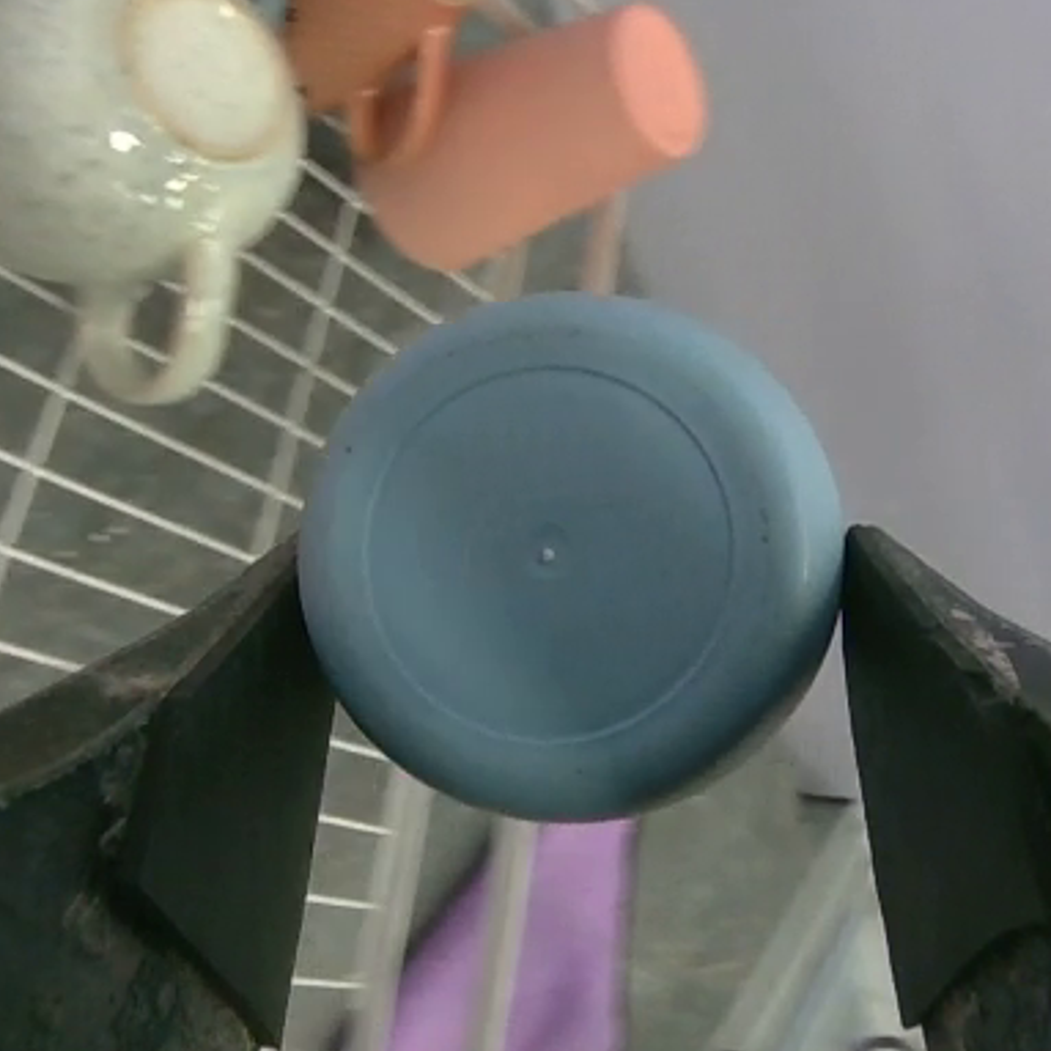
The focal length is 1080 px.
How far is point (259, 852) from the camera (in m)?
0.108
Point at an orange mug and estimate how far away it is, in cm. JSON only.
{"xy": [583, 108], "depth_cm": 39.3}
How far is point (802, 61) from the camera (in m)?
0.647
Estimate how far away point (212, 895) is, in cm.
9.6
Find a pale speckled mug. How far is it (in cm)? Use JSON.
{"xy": [108, 108], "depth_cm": 26.6}
